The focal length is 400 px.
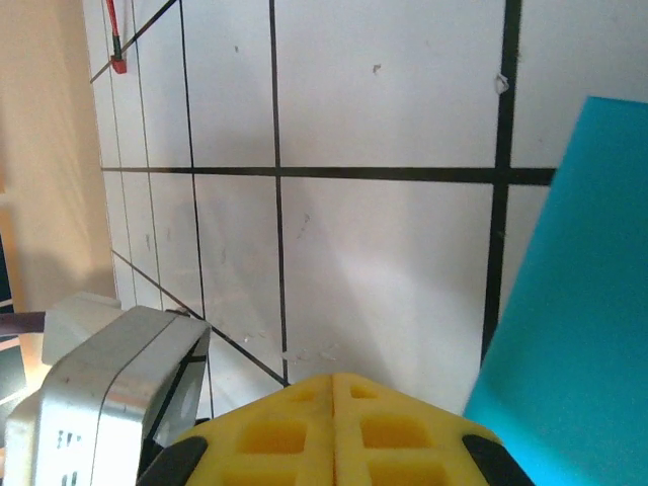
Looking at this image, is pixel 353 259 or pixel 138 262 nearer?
pixel 353 259

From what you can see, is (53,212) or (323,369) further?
(53,212)

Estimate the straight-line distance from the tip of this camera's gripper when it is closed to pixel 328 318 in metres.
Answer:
0.07

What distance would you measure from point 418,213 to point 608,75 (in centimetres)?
5.3

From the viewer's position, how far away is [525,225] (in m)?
0.09

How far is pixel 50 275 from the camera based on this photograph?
1.717 ft

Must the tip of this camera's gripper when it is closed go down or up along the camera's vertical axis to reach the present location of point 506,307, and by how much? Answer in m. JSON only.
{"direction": "up", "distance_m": 0.020}

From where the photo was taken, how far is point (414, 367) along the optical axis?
12.5 centimetres

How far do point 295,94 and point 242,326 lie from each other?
0.421 feet

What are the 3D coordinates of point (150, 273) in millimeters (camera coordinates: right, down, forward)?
(-160, 25, 368)

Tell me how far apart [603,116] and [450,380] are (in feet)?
0.25

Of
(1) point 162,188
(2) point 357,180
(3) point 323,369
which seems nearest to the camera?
(2) point 357,180

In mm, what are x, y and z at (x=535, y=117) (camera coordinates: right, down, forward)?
(46, -28, 87)

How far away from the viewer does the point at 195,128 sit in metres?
0.24

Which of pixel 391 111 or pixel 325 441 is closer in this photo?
pixel 325 441

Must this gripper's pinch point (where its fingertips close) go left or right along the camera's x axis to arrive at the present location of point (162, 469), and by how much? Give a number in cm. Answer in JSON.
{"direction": "left", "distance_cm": 2.5}

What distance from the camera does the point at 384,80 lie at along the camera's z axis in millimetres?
119

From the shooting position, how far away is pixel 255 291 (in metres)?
0.20

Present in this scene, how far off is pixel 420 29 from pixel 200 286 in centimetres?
21.2

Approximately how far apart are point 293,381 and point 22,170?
19.43 inches

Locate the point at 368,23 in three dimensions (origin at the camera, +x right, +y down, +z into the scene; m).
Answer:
(0.013, -0.068, 0.121)

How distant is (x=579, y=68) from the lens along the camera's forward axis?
7.9cm

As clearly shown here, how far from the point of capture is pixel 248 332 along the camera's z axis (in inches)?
8.58

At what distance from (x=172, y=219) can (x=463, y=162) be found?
0.796ft

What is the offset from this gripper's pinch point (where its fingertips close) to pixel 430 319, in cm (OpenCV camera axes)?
(2.9, -1.3, 2.4)

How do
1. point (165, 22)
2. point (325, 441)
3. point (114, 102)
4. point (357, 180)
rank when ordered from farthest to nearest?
point (114, 102) → point (165, 22) → point (357, 180) → point (325, 441)

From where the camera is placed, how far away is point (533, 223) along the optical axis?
0.296 feet
